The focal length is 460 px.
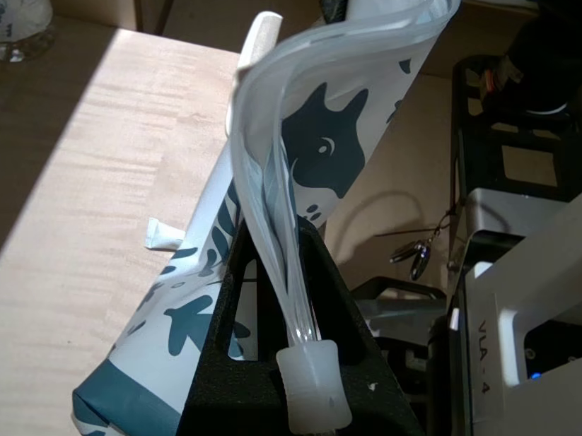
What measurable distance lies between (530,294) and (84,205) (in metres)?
0.328

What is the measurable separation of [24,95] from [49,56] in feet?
0.154

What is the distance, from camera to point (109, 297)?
0.891ft

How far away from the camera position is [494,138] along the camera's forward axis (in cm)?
54.6

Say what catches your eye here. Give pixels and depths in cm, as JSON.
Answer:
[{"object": "small white sachet", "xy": [163, 232], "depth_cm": 29.4}]

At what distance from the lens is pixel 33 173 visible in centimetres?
30.7

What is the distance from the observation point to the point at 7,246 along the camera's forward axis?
0.903ft

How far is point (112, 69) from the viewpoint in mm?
372

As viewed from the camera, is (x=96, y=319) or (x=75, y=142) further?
(x=75, y=142)

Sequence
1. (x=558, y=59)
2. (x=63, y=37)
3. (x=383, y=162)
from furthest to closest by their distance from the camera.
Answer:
(x=383, y=162)
(x=558, y=59)
(x=63, y=37)

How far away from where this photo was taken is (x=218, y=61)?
0.397 meters

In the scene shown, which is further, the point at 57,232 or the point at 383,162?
the point at 383,162

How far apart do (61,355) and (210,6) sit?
1.618m

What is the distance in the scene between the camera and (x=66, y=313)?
261mm

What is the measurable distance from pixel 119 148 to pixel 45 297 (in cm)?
12.3

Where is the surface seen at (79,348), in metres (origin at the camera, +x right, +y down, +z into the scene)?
(-0.122, 0.076, 0.252)

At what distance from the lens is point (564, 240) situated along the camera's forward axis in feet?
1.079

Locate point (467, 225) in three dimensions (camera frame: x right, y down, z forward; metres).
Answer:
(0.174, 0.009, 0.482)
